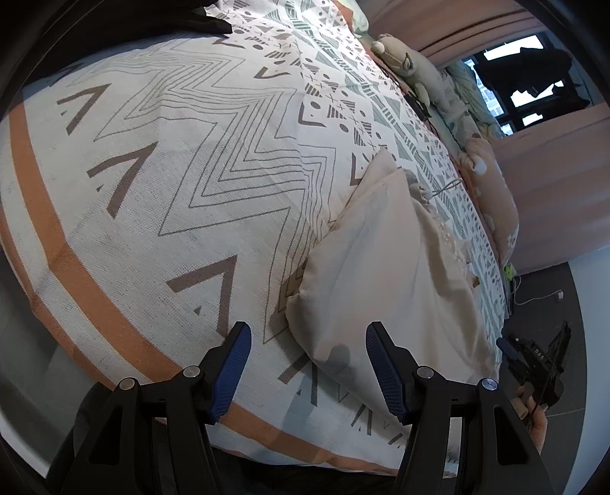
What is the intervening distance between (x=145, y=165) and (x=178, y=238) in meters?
0.05

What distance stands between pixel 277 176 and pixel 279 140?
0.112 ft

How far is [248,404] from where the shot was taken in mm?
110

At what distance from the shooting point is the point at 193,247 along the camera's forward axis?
0.358 ft

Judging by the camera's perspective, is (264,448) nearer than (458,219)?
Yes

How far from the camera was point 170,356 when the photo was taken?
0.09 metres

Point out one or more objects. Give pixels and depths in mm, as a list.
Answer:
- bed (160, 183): 100 mm

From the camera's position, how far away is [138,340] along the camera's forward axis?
0.08 meters

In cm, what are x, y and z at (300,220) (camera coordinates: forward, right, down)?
(16.1, -0.4, -3.1)

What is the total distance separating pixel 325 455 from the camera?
5.14 inches

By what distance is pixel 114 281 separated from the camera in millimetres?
80

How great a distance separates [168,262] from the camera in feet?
0.32

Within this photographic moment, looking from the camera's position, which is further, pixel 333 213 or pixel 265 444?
pixel 333 213

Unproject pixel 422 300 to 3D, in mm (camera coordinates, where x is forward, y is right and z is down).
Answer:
(229, 124, 38)

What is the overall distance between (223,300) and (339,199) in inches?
5.32

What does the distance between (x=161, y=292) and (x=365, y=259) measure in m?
0.14

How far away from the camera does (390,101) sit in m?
0.45

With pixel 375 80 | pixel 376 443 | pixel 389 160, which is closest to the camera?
pixel 376 443
